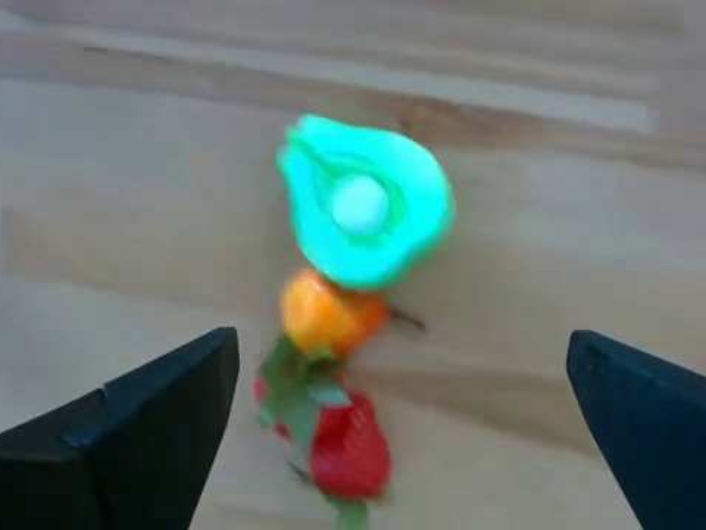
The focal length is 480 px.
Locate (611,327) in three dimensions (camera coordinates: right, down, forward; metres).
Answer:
(0.098, 0.024, 0.178)

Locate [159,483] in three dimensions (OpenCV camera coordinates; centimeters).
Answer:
(-3.0, 3.4, 7.3)

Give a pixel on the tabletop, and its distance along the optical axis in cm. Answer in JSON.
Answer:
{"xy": [649, 221], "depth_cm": 16.9}

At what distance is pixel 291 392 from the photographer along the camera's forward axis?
156 millimetres

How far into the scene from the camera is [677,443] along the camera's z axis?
72 millimetres

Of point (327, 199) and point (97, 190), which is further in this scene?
point (97, 190)

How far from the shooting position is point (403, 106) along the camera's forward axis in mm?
163

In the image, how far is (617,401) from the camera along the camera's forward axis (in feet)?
0.28

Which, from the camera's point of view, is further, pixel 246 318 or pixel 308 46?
pixel 246 318

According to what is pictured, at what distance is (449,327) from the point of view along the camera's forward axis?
180mm

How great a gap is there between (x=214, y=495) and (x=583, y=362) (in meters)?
0.17

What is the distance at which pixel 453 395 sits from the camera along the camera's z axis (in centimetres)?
18.6

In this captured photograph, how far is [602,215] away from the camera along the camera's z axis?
16.9cm

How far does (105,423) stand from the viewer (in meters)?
0.06

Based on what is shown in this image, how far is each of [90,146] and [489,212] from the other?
144mm

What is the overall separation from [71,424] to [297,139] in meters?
0.11

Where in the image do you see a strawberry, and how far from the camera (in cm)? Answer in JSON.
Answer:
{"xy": [343, 440], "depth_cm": 16.9}

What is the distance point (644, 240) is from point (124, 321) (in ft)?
0.65
